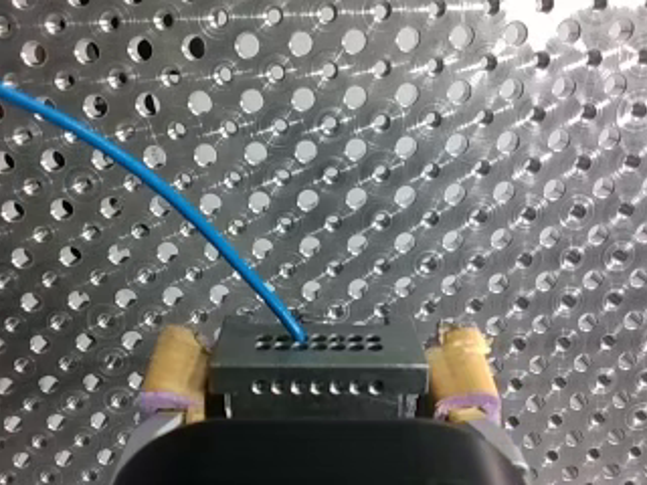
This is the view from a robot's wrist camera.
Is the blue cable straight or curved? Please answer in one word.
Curved
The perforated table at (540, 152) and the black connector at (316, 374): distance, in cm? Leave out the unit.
18.1
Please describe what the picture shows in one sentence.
A dark block with rows of holes is held between two tan, tape-wrapped gripper fingers, with a blue cable running to it, in front of a shiny metal surface full of holes.
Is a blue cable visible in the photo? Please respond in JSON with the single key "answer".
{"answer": "yes"}
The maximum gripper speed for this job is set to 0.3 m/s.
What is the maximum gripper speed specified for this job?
The maximum gripper speed is 0.3 m/s.
